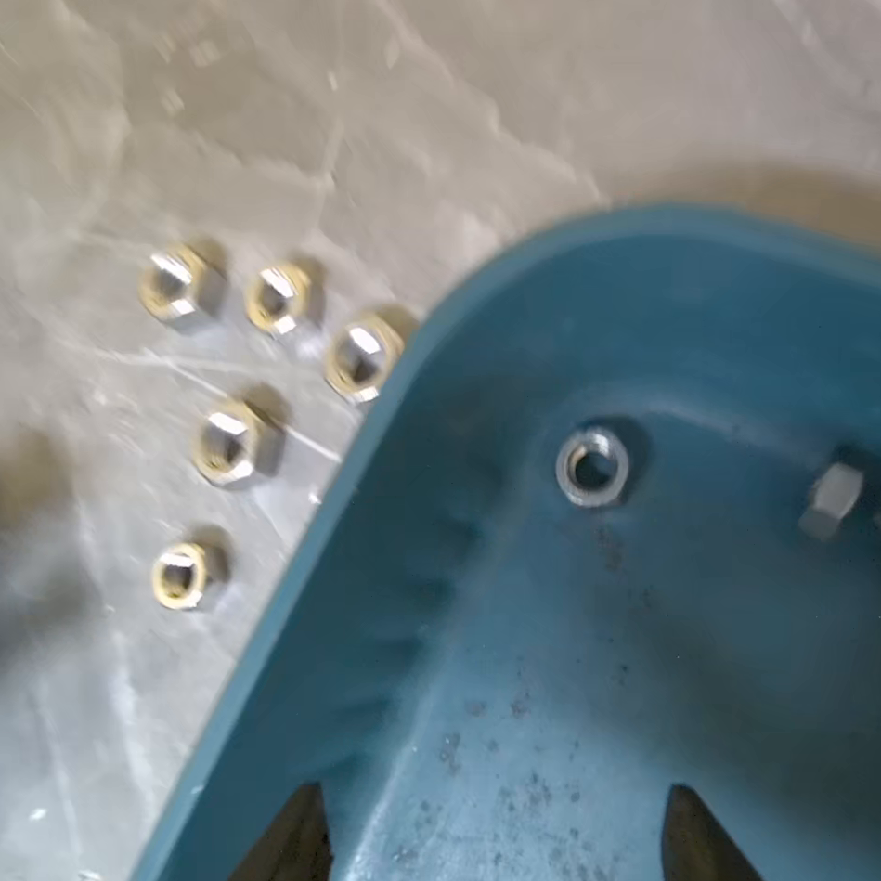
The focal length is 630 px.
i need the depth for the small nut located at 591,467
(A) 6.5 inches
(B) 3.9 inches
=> A
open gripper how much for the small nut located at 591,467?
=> 0.7 inches
